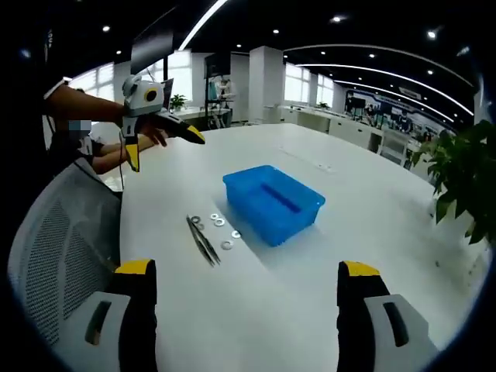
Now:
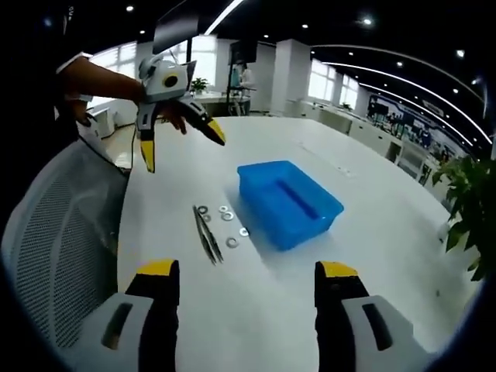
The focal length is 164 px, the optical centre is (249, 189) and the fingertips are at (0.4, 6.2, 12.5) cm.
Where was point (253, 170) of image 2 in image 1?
[238, 178]
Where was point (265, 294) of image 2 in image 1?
[263, 288]
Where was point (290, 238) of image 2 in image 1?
[279, 234]
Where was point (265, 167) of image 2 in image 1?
[248, 173]
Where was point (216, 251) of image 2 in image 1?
[213, 254]
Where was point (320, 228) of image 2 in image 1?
[306, 221]
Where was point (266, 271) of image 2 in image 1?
[262, 267]
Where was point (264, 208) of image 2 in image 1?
[252, 210]
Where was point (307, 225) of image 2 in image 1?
[293, 221]
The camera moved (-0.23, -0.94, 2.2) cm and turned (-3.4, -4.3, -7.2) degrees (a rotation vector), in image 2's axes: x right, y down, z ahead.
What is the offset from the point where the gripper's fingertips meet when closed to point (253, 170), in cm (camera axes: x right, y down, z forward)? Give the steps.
Match in image 1: (238, 178)
Lens distortion: small
Corrected for the turn = (238, 178) rotated by (3.4, 4.3, 7.2) degrees = (252, 168)
Disparity in y = 168 - 170 = -2 px, too small to triangulate
Depth by eye ≈ 31.3 cm
Right of the camera = (x - centre x) * depth / focal length = (253 - 249) * 31.3 / 164 = 0.8 cm
Down from the camera = (y - centre y) * depth / focal length = (170 - 189) * 31.3 / 164 = -3.6 cm
Offset = (right, down, depth) - fingertips = (0.8, -3.6, 31.3) - (0.4, 6.2, 12.5) = (0.4, -9.8, 18.8) cm
Between the fingers? no
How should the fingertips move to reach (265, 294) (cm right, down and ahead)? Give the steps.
Match in image 1: (263, 288)
Lens distortion: too large to triangulate
Depth by eye ≈ 16.7 cm
Right of the camera ≈ 1.9 cm
Down from the camera ≈ 12.6 cm
Offset = (right, down, depth) - fingertips = (1.9, 12.6, 16.7) - (0.4, 6.2, 12.5) = (1.5, 6.4, 4.2) cm
Between the fingers? no
